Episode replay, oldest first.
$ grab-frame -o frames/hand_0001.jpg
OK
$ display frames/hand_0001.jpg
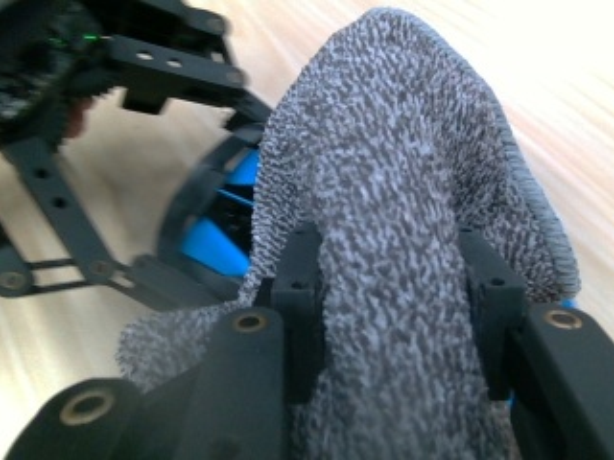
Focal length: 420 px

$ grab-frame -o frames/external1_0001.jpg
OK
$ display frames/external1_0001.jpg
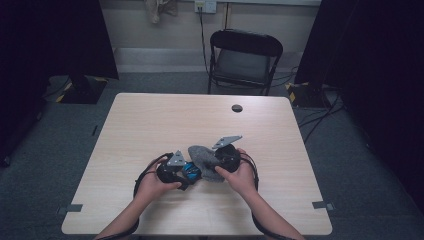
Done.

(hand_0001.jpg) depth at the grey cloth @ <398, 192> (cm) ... 7.8
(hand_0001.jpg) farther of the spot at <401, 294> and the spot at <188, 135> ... spot at <188, 135>
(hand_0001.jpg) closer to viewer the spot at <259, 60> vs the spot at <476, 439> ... spot at <476, 439>
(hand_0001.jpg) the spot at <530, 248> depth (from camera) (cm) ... 9.3
